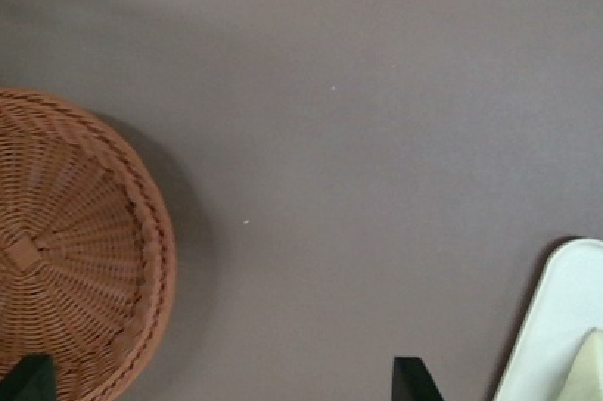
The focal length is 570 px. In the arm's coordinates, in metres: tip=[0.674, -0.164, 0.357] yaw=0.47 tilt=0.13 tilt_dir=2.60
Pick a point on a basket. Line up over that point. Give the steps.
Basket: pixel (8, 248)
Where the gripper would land: (283, 218)
Offset right in the image ≈ -0.249 m
Offset up in the image ≈ -0.025 m
Image right, in the arm's axes = (cos(yaw), sin(yaw)) = (cos(0.47), sin(0.47)) = (0.892, 0.453)
Image up, in the arm's axes = (-sin(yaw), cos(yaw)) = (-0.453, 0.892)
Move = offset right · image right + offset up · image up = -0.249 · (0.892, 0.453) + (-0.025) · (-0.453, 0.892) = (-0.211, -0.135) m
Target = tip + move = (0.674, -0.164) + (-0.211, -0.135) = (0.463, -0.299) m
Distance to move = √((-0.211)² + (-0.135)²) = 0.250 m
Lined up already (within 0.02 m)? 0.250 ≥ 0.02, so no
